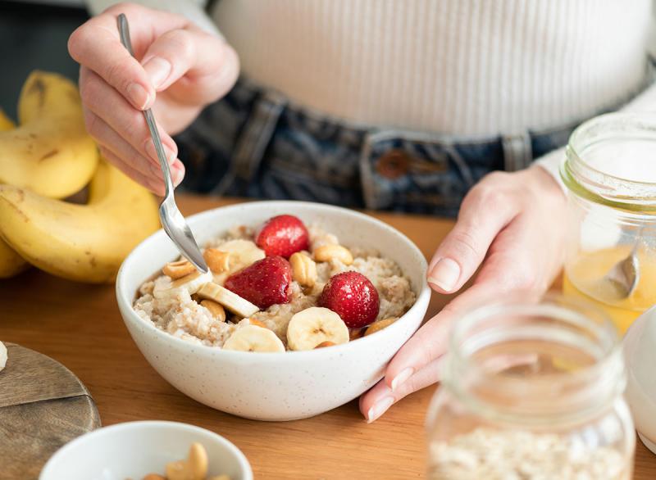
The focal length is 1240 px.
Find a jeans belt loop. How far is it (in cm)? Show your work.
Position in the image: (257, 134)
Endpoints: (239, 177), (275, 92)
Apparent span = √((275 − 239)² + (177 − 92)²) = 92 px
Actual span ≈ 6.0 cm
Distance = focal length × actual span / apparent span = 1240 × 6.0 / 92 = 80.9 cm
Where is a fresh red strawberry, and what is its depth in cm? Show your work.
Position in the image: (263, 282)
Endpoints: (225, 287), (291, 277)
Apparent span = √((291 − 225)² + (287 − 277)²) = 67 px
Actual span ≈ 3.1 cm
Distance = focal length × actual span / apparent span = 1240 × 3.1 / 67 = 57.4 cm
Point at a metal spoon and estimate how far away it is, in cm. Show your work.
Position in the image: (168, 202)
Endpoints: (119, 15), (198, 269)
Apparent span = √((198 − 119)² + (269 − 15)²) = 266 px
Actual span ≈ 13.1 cm
Distance = focal length × actual span / apparent span = 1240 × 13.1 / 266 = 61.1 cm
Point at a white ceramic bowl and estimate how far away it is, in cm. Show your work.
Position in the image: (286, 369)
Endpoints: (134, 339), (426, 307)
Apparent span = √((426 − 134)² + (339 − 307)²) = 294 px
Actual span ≈ 13.1 cm
Distance = focal length × actual span / apparent span = 1240 × 13.1 / 294 = 55.3 cm
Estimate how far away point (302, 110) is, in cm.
79.4
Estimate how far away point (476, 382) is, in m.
0.445
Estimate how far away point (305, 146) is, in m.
0.799
